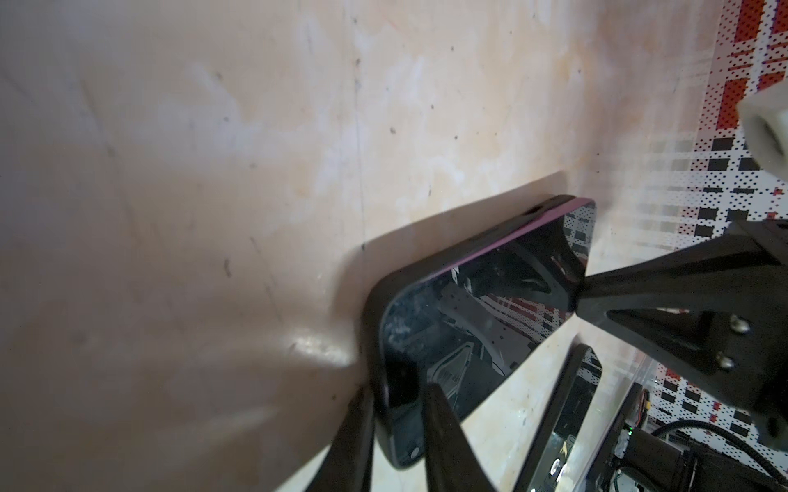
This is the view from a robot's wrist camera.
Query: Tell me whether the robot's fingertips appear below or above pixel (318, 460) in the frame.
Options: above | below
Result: above
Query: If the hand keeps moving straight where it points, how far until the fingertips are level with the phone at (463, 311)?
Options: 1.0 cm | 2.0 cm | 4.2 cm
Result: 2.0 cm
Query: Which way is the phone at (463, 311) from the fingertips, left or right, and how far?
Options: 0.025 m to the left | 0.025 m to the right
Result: 0.025 m to the right
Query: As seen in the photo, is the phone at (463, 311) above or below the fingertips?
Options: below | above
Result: above
